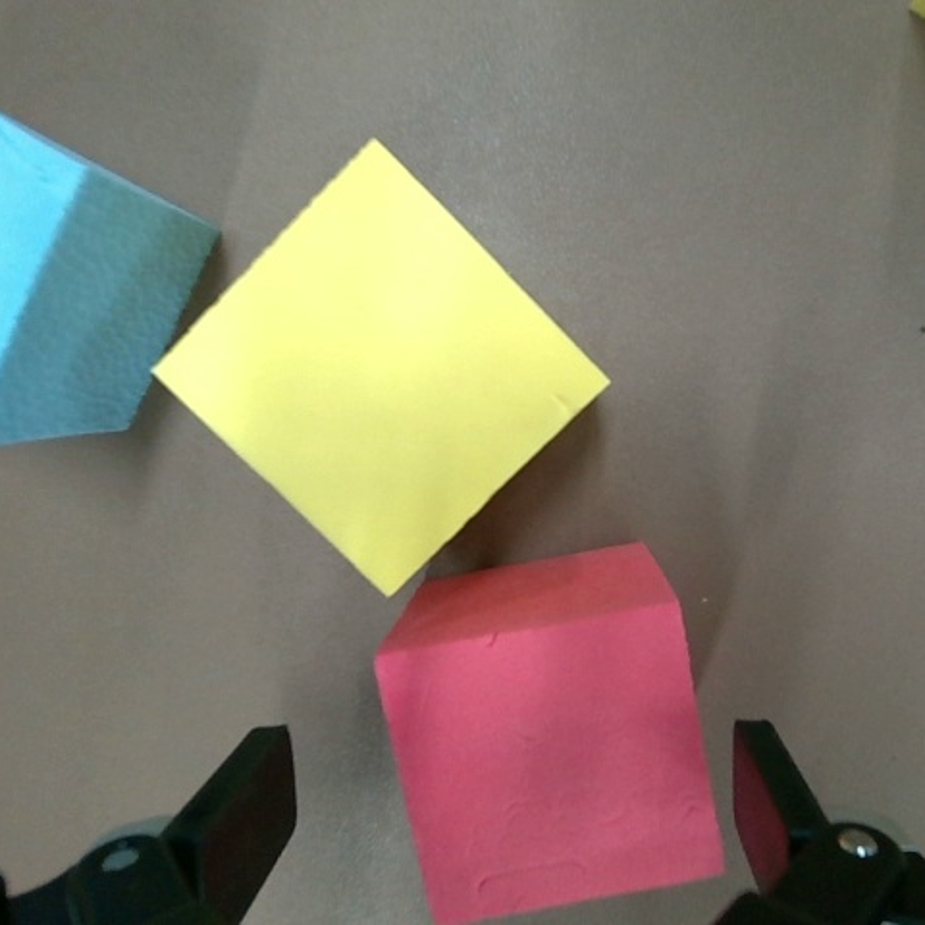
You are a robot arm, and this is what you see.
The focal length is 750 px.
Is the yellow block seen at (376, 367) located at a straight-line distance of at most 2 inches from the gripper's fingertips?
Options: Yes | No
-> No
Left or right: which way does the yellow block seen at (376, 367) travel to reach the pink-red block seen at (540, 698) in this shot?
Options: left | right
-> right
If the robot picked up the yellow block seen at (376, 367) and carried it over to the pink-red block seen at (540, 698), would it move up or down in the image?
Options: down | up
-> down
